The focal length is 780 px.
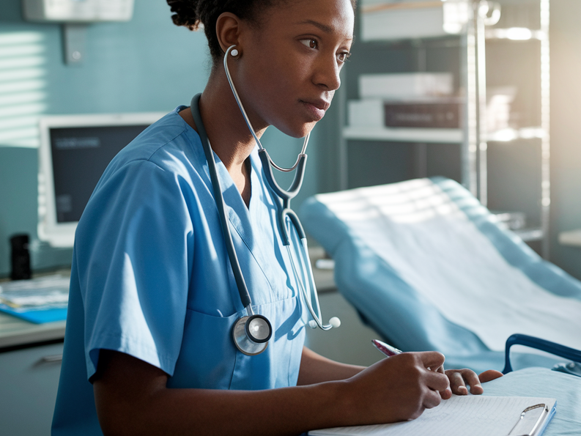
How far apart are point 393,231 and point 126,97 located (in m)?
1.06

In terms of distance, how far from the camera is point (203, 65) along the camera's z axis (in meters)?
2.92

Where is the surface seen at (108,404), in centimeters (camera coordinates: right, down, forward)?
(-22, 23, 97)

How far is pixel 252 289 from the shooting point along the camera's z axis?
1.13 meters

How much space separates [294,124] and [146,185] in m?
0.26

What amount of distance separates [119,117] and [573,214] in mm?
1738

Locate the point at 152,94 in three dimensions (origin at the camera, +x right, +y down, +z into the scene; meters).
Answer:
(-0.50, -0.45, 2.84)

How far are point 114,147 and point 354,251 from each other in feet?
2.87

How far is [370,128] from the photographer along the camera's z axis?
309 cm

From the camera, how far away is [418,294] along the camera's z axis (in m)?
2.16

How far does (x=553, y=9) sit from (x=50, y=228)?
2.00 metres

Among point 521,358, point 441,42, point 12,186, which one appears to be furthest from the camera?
point 441,42

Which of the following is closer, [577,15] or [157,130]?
[157,130]

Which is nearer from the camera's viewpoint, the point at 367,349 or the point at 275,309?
the point at 275,309

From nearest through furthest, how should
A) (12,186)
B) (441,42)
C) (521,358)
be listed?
(521,358)
(12,186)
(441,42)

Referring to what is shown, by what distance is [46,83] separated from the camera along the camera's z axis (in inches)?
103

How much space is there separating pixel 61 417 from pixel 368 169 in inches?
95.0

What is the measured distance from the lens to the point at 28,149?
2587 mm

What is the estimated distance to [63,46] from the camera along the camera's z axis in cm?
263

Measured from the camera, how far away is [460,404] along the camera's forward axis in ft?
3.49

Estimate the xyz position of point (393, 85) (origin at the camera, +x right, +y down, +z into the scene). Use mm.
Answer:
(396, -512, 2985)

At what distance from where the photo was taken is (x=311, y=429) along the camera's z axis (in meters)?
0.98
